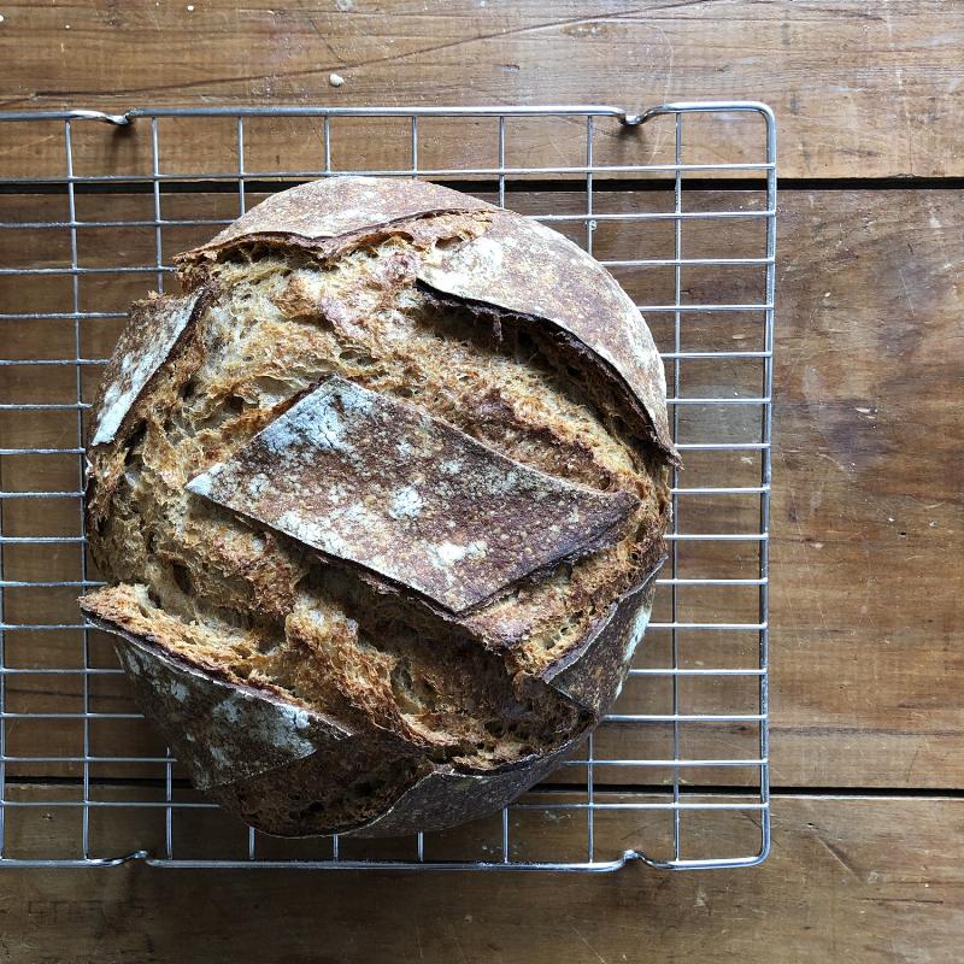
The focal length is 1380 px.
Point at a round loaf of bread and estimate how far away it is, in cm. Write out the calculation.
Position in the image: (380, 505)
Opposite edges: (327, 833), (428, 187)
Apparent span = √((428 - 327)² + (833 - 187)²) = 654 px
Physical span ≈ 22.5 cm
Distance = focal length × physical span / apparent span = 1380 × 22.5 / 654 = 47.5 cm
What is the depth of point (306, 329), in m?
0.471
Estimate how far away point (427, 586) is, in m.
0.460
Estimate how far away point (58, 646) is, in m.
0.590
